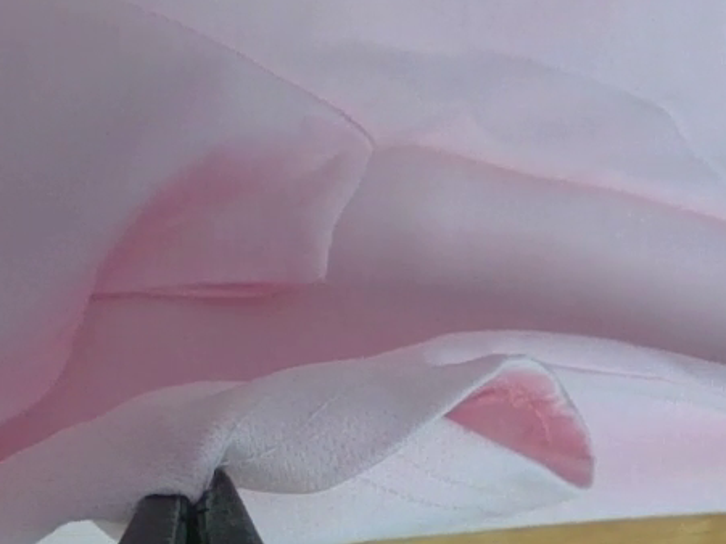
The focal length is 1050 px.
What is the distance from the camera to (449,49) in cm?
33.2

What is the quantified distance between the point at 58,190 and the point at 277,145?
2.55 inches

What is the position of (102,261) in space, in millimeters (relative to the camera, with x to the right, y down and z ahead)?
(-71, -3, 279)

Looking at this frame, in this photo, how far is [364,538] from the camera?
35.0 cm

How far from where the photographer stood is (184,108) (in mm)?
285

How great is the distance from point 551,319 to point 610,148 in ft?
0.20

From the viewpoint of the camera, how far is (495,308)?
0.36m

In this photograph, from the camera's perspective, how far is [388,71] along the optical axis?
320mm

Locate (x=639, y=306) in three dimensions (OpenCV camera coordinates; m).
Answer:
(0.099, 0.014, 0.402)

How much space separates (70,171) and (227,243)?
0.163 feet

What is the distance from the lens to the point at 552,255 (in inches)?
14.69

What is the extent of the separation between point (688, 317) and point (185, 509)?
0.33 m

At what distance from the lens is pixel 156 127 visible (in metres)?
0.28

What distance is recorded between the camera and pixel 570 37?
1.172 feet

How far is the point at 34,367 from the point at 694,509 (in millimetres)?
294

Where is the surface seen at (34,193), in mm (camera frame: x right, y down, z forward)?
(-87, -21, 268)

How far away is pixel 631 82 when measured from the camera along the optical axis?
376 mm
